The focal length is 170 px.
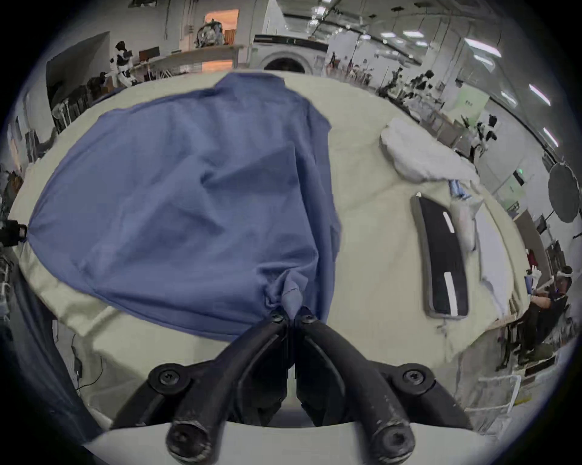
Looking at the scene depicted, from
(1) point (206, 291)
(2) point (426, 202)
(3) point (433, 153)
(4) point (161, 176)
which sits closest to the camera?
(1) point (206, 291)

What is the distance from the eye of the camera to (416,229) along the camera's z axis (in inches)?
6.60

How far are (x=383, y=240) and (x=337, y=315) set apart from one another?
0.09 meters

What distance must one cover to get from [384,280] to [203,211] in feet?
0.55

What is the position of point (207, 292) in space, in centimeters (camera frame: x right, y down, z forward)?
(-5.6, 4.0, 10.2)

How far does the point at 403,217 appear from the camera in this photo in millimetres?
174

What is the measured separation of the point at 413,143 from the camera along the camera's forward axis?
0.27 m

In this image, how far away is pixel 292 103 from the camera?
0.28 meters

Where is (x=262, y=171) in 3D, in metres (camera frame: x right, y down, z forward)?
(-0.028, -0.061, 0.165)

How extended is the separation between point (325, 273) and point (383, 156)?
0.755 feet

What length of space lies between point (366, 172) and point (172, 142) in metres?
0.26

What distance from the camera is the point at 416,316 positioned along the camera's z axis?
0.373ft

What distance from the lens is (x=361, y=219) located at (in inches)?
6.29

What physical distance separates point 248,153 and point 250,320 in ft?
0.52

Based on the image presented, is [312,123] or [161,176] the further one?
[312,123]

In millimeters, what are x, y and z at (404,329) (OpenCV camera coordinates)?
(94, 80, 108)

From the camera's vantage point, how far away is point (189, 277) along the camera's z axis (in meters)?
0.11

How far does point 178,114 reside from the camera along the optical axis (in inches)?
8.85

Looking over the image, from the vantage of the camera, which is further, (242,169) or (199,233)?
(242,169)

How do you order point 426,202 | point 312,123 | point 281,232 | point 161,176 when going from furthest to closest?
point 312,123 > point 426,202 > point 161,176 > point 281,232

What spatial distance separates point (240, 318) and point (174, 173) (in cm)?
15.9

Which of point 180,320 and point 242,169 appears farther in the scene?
point 242,169

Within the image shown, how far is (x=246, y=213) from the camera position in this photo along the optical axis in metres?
0.15
